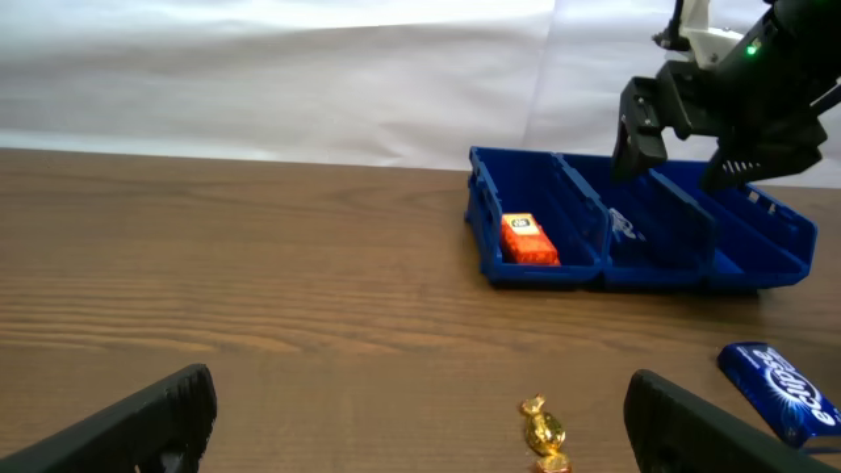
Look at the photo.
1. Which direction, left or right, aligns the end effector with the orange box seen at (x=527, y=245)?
right
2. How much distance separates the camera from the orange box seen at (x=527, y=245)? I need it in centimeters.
38.2 centimeters or so.
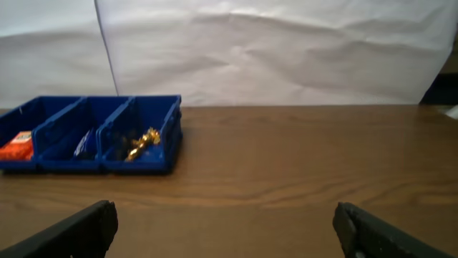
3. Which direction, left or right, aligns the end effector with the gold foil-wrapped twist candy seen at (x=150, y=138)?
left
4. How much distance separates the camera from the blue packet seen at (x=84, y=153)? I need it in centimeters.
39.9 centimeters or so.
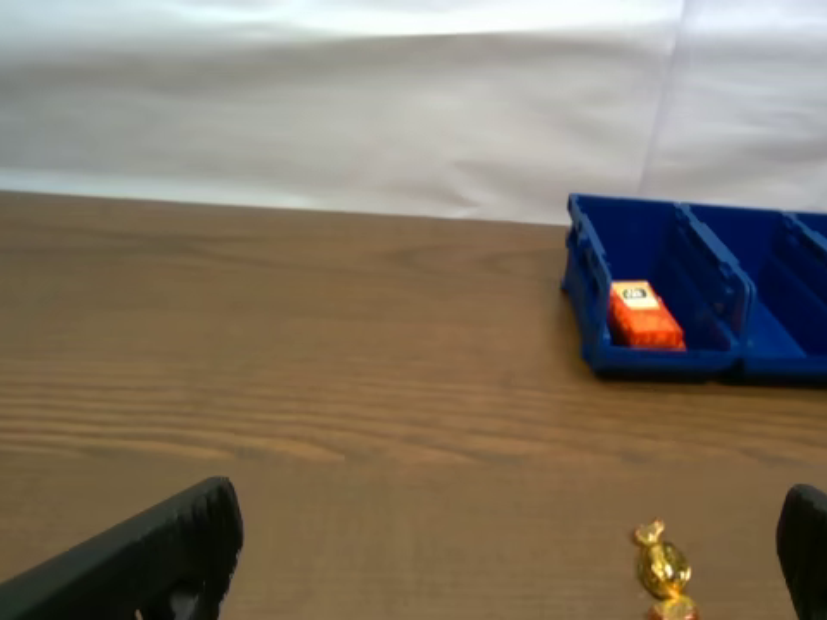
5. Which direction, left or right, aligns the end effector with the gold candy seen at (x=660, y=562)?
right
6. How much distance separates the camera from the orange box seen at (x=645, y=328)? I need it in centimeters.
37.9 centimeters or so.
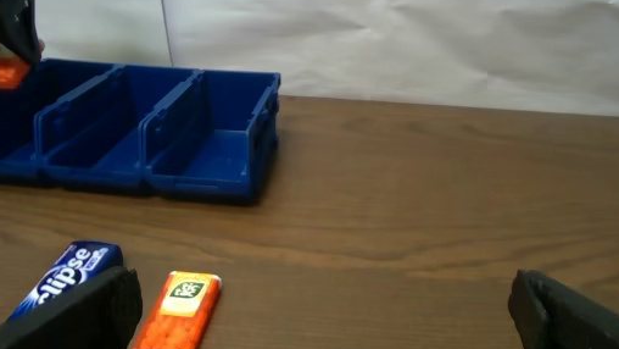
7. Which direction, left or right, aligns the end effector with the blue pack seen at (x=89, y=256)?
left
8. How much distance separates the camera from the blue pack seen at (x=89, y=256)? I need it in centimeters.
29.0 centimeters or so.
